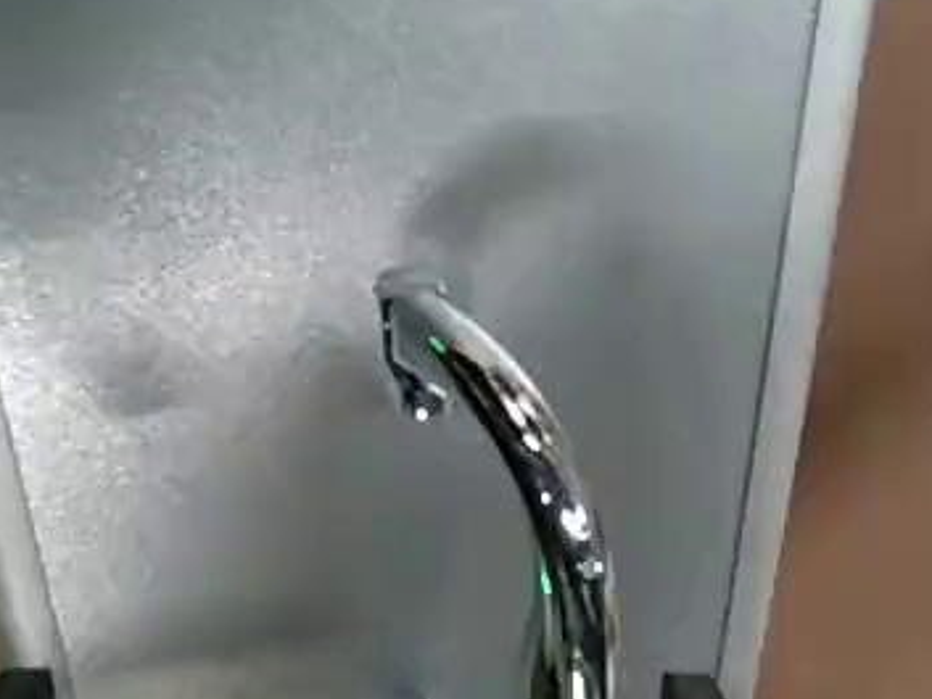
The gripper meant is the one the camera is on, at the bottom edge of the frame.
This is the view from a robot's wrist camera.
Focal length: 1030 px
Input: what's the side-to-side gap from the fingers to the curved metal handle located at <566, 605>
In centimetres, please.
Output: 2.9 cm right or so.
